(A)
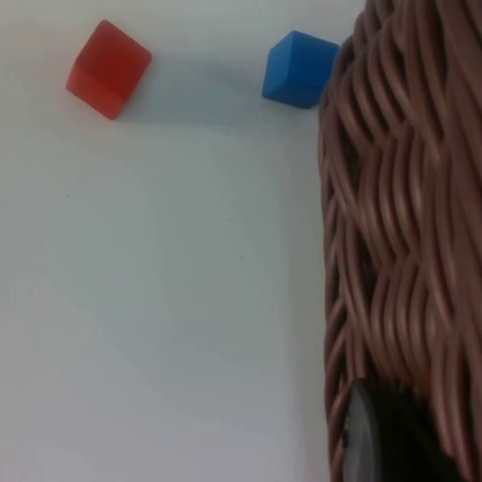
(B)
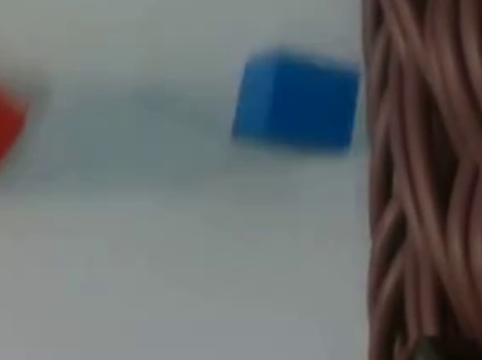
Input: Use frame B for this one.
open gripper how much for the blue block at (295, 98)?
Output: 3.6cm
